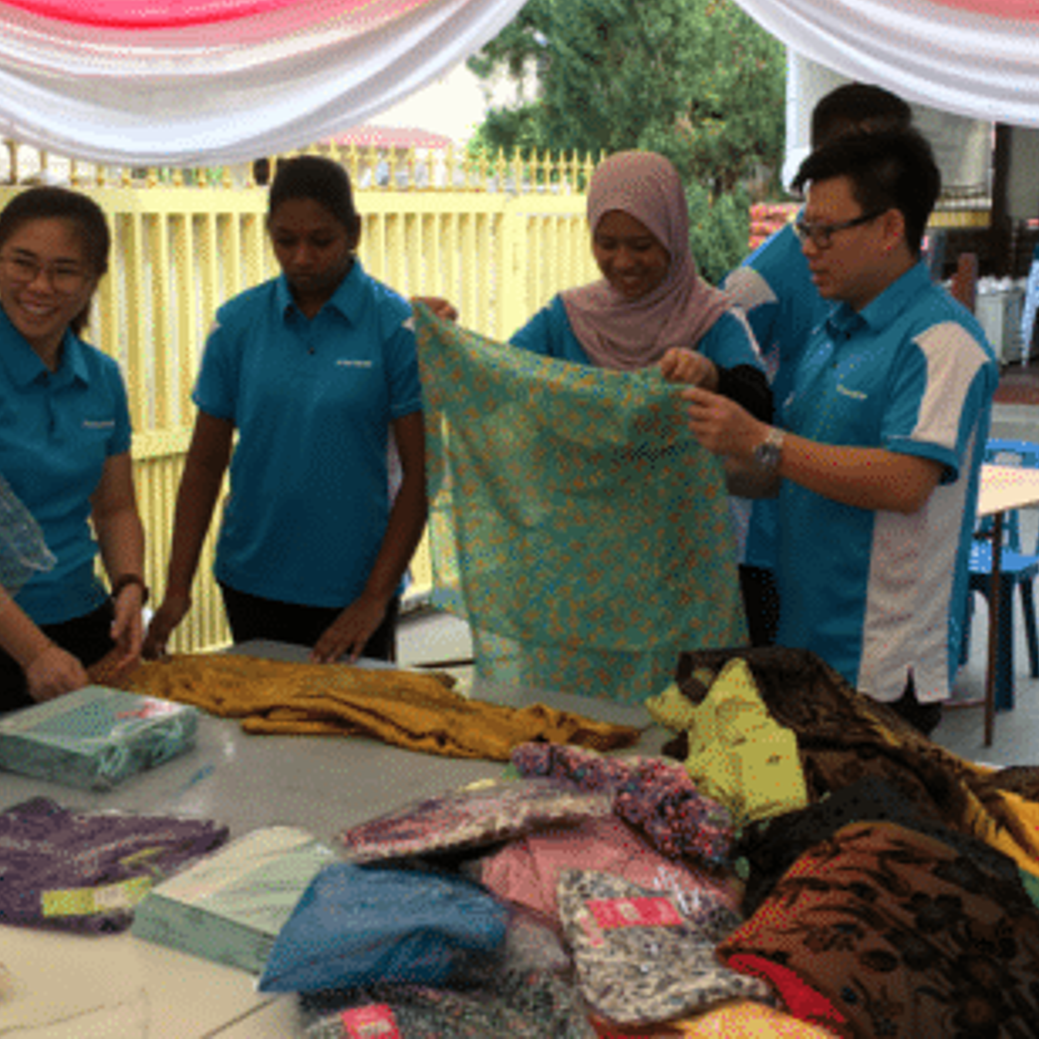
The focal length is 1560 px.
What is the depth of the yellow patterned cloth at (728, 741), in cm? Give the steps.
Opposite edges: (678, 683), (765, 820)
Actual size ≈ 22.1 cm
Size in pixels = √((765 - 678)² + (820 - 683)²) = 162 px
Distance from the camera = focal length · actual size / size in pixels = 1560 · 22.1 / 162 = 212.8 cm
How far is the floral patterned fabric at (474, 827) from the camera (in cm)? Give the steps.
Opposite edges: (347, 859), (603, 793)
Actual size ≈ 33.8 cm
Size in pixels = √((603 - 347)² + (859 - 793)²) = 264 px
Distance from the camera = focal length · actual size / size in pixels = 1560 · 33.8 / 264 = 199.7 cm
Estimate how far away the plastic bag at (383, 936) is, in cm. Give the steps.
Opposite edges: (278, 933), (507, 933)
Actual size ≈ 24.5 cm
Size in pixels = 507 - 278 = 229 px
Distance from the camera = focal length · actual size / size in pixels = 1560 · 24.5 / 229 = 166.9 cm
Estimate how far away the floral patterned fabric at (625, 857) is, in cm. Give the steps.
Opposite edges: (504, 902), (725, 880)
Actual size ≈ 27.3 cm
Size in pixels = √((725 - 504)² + (902 - 880)²) = 222 px
Distance from the camera = focal length · actual size / size in pixels = 1560 · 27.3 / 222 = 191.8 cm
